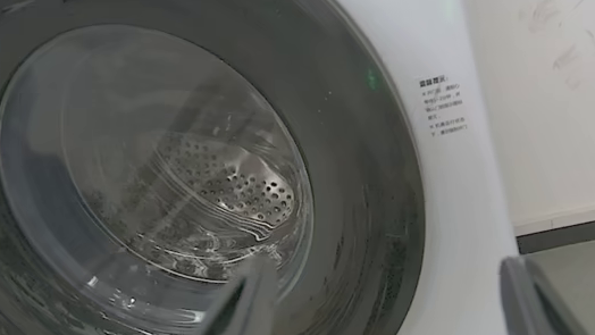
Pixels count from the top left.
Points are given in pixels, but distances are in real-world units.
est. distance the spot at pixel (18,100) to the spot at pixel (558,134) ... 86 cm
foreground pick, the spot at pixel (558,134) vs the spot at pixel (231,128) ... the spot at pixel (231,128)
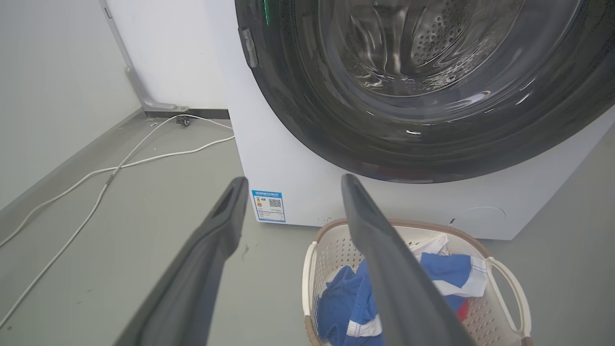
est. distance the spot at pixel (427,264) to the spot at pixel (136,244) ... 68 cm
foreground pick, the spot at pixel (271,105) vs the spot at pixel (136,244) ... the spot at pixel (271,105)
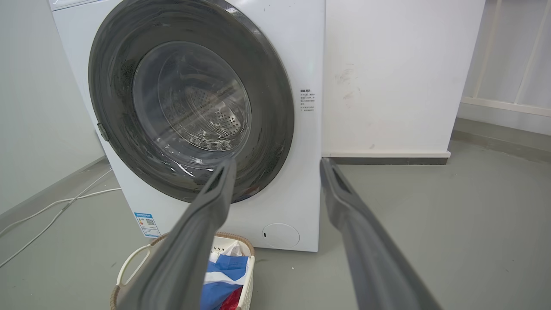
est. distance the spot at pixel (225,131) to the spot at pixel (314,237) ... 40 cm
foreground pick, the spot at pixel (147,114) vs the spot at pixel (369,147) ... the spot at pixel (147,114)
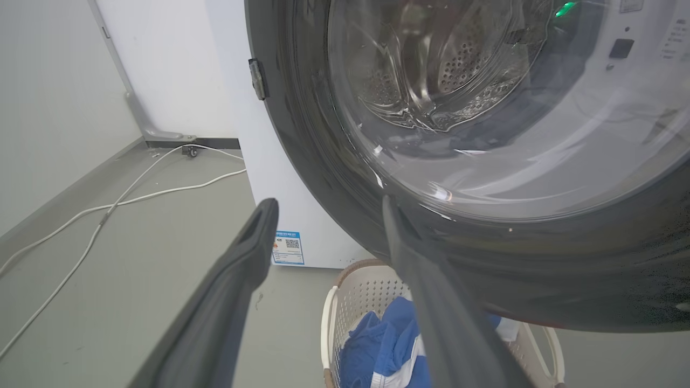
est. distance the spot at pixel (172,58) to the spot at pixel (582,49) ... 110 cm
foreground pick, the spot at pixel (528,28) vs the spot at pixel (528,131) ... the spot at pixel (528,28)
